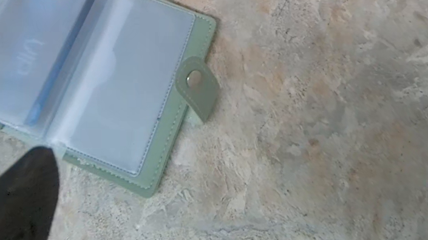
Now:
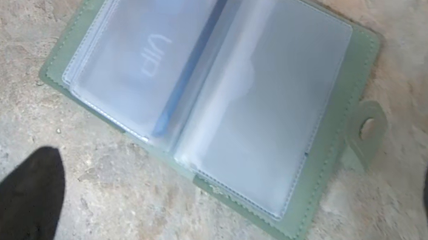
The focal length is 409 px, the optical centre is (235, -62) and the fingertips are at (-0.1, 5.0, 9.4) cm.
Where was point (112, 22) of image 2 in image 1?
out of view
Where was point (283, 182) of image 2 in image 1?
[139, 144]
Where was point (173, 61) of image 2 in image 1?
[45, 59]
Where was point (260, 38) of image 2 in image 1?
[120, 32]
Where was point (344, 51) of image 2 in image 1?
[188, 33]
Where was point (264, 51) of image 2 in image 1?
[124, 42]
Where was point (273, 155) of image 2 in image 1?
[131, 124]
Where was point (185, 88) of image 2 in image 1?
[55, 81]
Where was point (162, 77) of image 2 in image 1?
[35, 74]
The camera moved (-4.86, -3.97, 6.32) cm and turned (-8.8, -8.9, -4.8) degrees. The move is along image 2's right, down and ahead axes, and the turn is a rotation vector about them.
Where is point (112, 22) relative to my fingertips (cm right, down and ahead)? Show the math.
Same point in image 1: out of view, so can't triangulate
Depth by eye ≈ 22.7 cm
Right of the camera ≈ -6.8 cm
Down from the camera ≈ 4.3 cm
From the fingertips = (right, down, depth) − fingertips = (-6.8, 4.3, 22.7) − (-0.1, 5.0, 9.4) = (-6.7, -0.7, 13.3) cm
Between the fingers? no
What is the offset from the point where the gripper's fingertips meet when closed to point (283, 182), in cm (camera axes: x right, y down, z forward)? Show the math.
Same point in image 1: (139, 144)
Lens distortion: small
With the camera's turn undone = (139, 144) rotated by (8.8, 8.9, 4.8) degrees = (195, 61)
Shift in y = 61 − 182 = -121 px
Pixels from centre = 61 − (-62) = 123 px
Depth = (focal length × move down − pixels from centre × move ahead) ÷ shift = (409 × (-3.97) − 123 × 6.32) ÷ (-121) = (-1623.73 − 777.36) ÷ (-121) = -2401.09 ÷ (-121) = 19.8 cm
Right of the camera ≈ 2.3 cm
Down from the camera ≈ 11.0 cm
From the fingertips = (right, down, depth) − fingertips = (2.3, 11.0, 19.8) − (-0.1, 5.0, 9.4) = (2.4, 6.0, 10.4) cm
Between the fingers? no
